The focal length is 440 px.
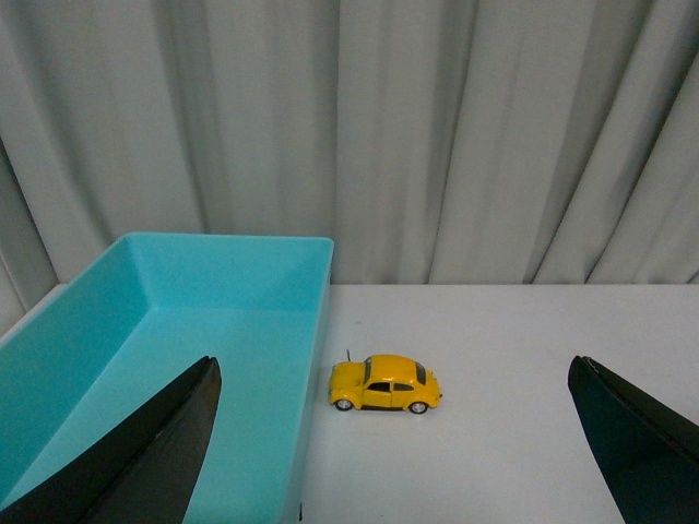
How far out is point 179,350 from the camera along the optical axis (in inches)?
18.76

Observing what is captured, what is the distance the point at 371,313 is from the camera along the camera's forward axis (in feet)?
1.765

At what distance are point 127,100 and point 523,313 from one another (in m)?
0.512

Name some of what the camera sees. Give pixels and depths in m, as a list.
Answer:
- box [165, 329]: 0.506 m

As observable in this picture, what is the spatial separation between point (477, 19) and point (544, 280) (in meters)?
0.348

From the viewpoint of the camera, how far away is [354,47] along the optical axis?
42.3 centimetres

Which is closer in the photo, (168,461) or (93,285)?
(168,461)

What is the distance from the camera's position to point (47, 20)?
1.382 feet

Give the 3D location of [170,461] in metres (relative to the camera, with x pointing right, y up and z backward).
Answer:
(-0.032, -0.035, -0.078)

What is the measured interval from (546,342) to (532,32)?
0.328 meters

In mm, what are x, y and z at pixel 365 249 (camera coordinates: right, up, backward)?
(21, 24, -565)

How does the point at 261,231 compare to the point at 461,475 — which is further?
the point at 261,231

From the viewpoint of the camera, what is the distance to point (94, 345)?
1.432ft

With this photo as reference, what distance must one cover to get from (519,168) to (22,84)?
529 mm

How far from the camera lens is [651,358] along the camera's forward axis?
1.582 feet

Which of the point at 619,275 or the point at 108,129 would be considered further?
the point at 619,275

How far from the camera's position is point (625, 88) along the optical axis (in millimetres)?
443

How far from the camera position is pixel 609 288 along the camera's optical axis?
0.596 meters
